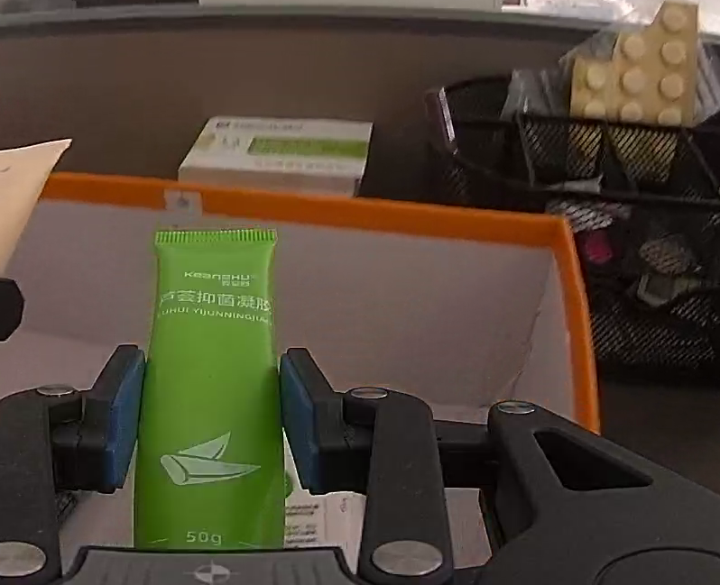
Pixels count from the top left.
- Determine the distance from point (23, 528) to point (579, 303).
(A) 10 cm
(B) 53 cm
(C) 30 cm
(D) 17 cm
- D
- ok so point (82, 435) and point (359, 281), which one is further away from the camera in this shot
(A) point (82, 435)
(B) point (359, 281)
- B
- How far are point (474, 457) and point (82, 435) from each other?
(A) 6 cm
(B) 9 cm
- A
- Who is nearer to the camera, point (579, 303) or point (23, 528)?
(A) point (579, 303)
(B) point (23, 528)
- B
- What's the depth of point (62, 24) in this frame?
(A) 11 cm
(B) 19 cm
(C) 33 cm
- C
